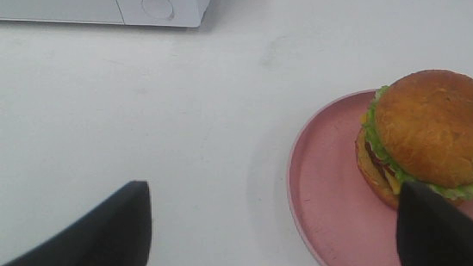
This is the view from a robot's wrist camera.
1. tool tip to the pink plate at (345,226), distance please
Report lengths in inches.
10.1
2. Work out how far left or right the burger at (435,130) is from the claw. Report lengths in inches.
right: 4.6
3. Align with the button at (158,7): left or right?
left
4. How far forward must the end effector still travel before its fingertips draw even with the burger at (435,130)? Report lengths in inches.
6.9
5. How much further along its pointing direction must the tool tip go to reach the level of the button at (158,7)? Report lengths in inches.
16.0
